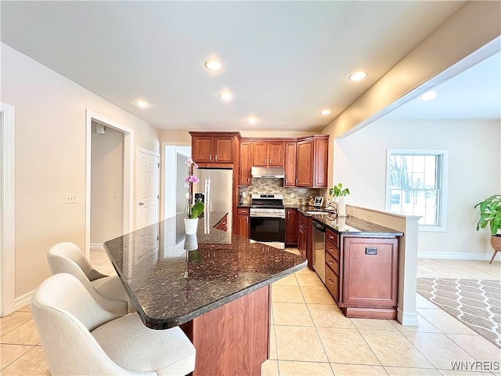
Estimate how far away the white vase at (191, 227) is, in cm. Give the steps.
Opposite edges: (191, 218), (191, 234)
Physical span: about 13.7 cm
Apparent span = 234 - 218 = 16 px
Focal length: about 220 px
Distance from the camera = focal length * physical span / apparent span = 220 * 13.7 / 16 = 188.4 cm
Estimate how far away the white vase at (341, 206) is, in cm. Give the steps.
Opposite edges: (341, 196), (341, 216)
Physical span: about 29.9 cm
Apparent span = 216 - 196 = 20 px
Distance from the camera = focal length * physical span / apparent span = 220 * 29.9 / 20 = 328.9 cm
